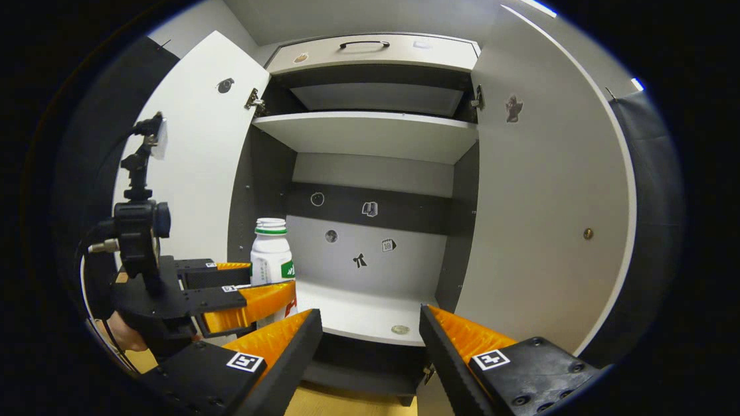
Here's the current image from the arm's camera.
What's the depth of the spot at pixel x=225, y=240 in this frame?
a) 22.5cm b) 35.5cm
b
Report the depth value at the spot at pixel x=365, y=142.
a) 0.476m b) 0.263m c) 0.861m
a
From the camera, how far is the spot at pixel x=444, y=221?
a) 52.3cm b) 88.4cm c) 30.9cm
a
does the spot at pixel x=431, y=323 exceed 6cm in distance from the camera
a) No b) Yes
b
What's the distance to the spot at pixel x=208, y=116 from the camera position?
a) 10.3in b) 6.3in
a
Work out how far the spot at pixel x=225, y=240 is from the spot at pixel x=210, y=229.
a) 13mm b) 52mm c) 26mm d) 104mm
b
